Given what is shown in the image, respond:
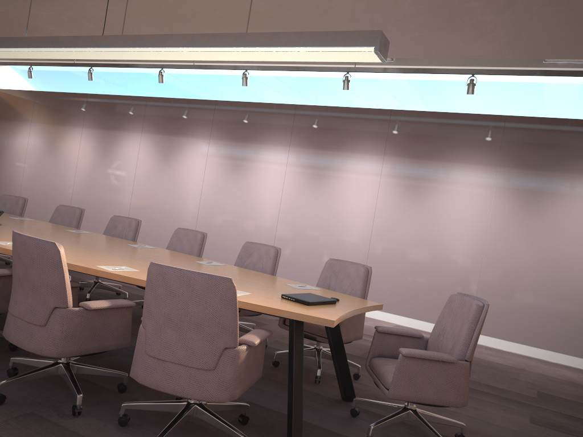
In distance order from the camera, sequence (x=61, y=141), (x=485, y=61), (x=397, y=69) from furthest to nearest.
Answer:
1. (x=61, y=141)
2. (x=485, y=61)
3. (x=397, y=69)

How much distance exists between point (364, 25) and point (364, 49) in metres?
1.53

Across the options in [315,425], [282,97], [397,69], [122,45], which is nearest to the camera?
[315,425]

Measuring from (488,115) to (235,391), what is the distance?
5.63 metres

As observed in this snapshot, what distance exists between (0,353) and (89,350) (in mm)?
1153

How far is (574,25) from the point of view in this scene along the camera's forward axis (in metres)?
3.94

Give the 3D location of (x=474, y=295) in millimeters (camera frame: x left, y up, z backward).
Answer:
(-2432, -1017, -6708)

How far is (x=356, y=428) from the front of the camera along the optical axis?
324 centimetres

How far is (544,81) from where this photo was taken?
6801 mm

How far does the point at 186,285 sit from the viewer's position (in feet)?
8.00

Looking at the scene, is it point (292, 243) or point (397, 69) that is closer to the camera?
point (397, 69)

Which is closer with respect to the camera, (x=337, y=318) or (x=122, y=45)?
(x=337, y=318)

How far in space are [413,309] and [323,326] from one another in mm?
3269

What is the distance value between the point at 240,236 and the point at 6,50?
4.43m

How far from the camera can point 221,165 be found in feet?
28.2

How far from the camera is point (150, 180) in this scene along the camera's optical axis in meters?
9.24

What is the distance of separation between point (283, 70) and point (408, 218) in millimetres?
2687

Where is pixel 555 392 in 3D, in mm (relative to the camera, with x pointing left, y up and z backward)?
(-2538, -1678, -4856)

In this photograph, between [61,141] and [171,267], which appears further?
[61,141]

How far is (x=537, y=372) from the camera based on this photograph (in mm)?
5550

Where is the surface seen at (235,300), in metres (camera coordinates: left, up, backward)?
(0.27, -0.40, -2.45)

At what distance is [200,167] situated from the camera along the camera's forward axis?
28.8ft

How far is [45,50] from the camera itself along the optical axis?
4.56m
